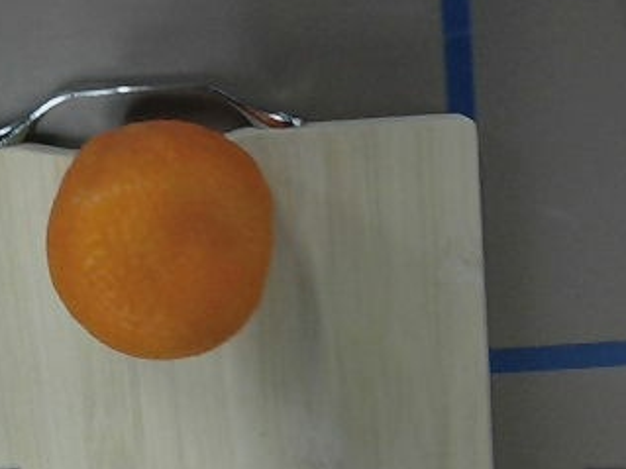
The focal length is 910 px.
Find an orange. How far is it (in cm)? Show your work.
Location: (159, 236)
Endpoints: (136, 356), (183, 123)
Size in the image = sqrt((183 - 136)**2 + (356 - 123)**2) = 238 px
Actual size ~ 6.9 cm
Depth = focal length * actual size / size in the image = 910 * 6.9 / 238 = 26.4 cm
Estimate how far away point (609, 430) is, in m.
0.311
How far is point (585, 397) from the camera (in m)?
0.308
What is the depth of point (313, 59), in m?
0.285
